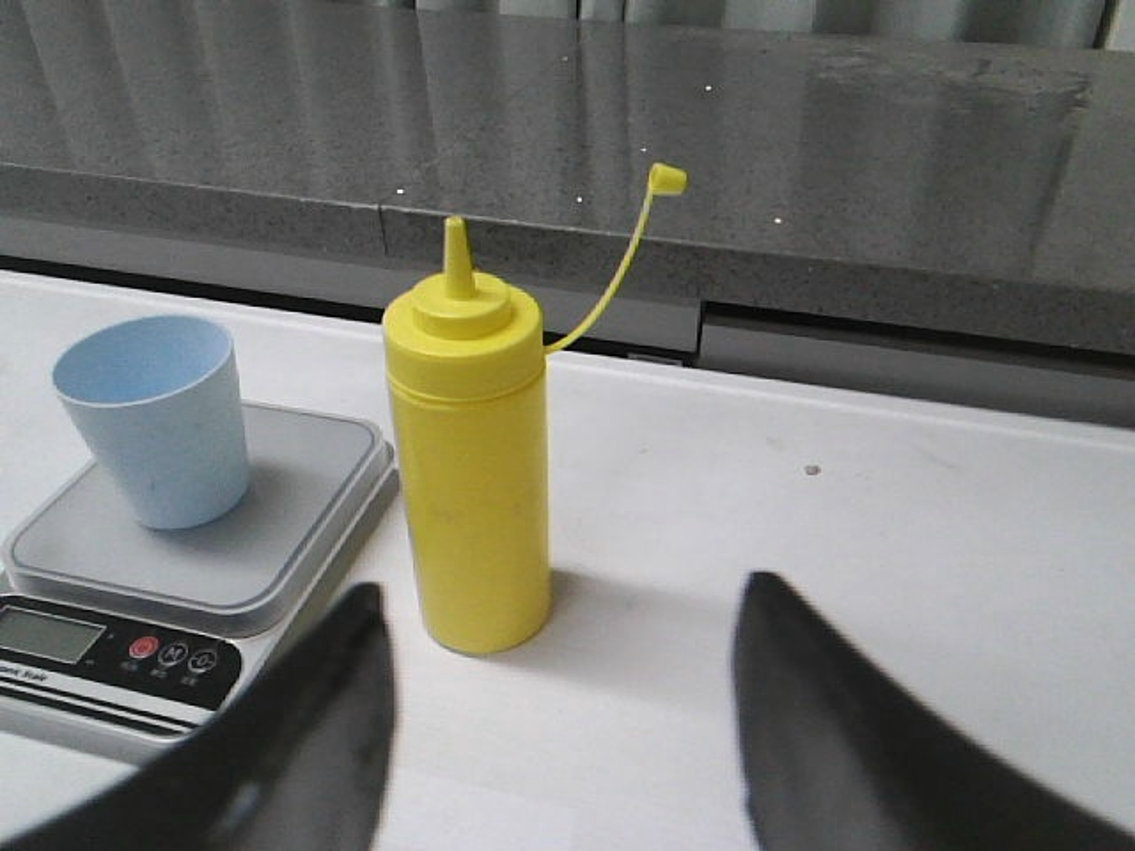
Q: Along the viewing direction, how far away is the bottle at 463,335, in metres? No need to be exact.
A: 0.31 m
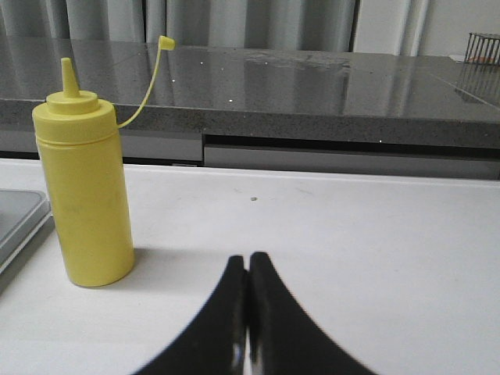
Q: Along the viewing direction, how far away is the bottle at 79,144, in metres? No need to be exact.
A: 0.30 m
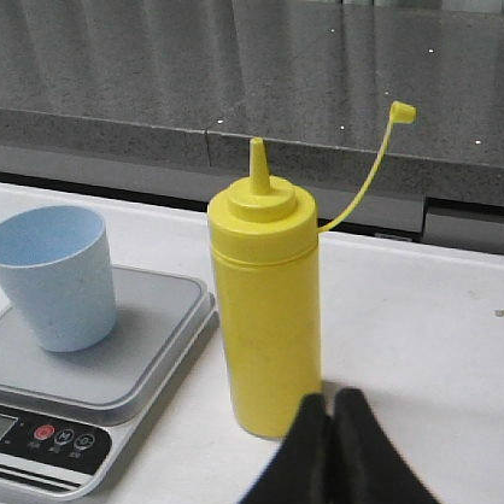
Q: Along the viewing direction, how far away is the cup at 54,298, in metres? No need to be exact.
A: 0.37 m
